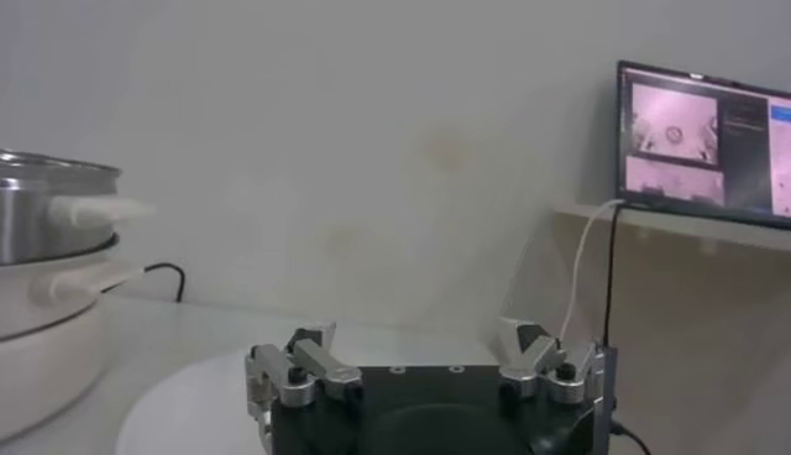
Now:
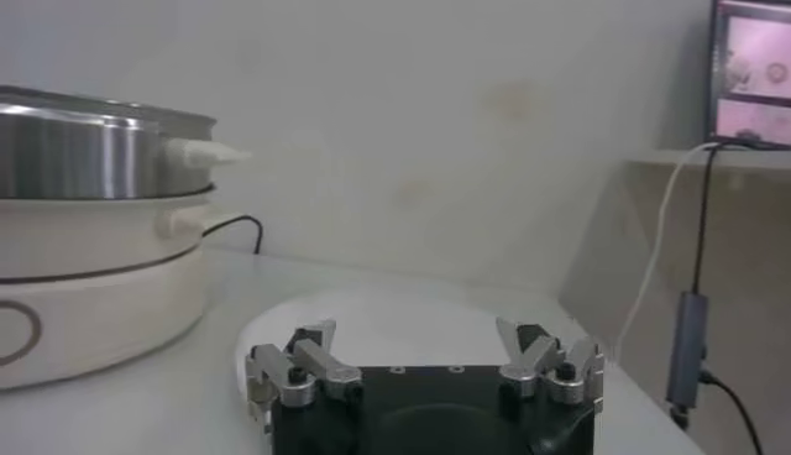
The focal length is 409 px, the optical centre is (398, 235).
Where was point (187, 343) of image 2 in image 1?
[72, 415]
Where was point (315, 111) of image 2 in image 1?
[245, 155]
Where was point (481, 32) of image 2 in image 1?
[411, 84]
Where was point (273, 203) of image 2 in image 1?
[198, 247]
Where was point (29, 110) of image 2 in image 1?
out of view
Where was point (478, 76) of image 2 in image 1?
[409, 125]
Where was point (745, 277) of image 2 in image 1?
[658, 319]
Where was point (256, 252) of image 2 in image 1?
[177, 300]
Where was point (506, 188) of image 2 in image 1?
[437, 234]
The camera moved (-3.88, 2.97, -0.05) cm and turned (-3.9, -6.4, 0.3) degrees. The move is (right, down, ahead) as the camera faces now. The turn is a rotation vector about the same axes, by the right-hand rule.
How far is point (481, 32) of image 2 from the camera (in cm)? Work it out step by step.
In image 1: (411, 84)
Lens distortion: small
Without the rotation = (411, 84) rotated by (3.9, 6.4, -0.3) degrees = (457, 50)
Shift in x = 457 − 481 = -24 px
Pixels from centre = 457 − 398 = 59 px
Depth = (focal length × move right − pixels from centre × move ahead) ÷ shift = (409 × (-3.88) − 59 × (-0.05)) ÷ (-24) = (-1586.92 − (-2.95)) ÷ (-24) = -1583.97 ÷ (-24) = 66.0 cm
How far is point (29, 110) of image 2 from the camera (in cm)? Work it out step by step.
In image 1: out of view, so can't triangulate
Depth ≈ 26.5 cm
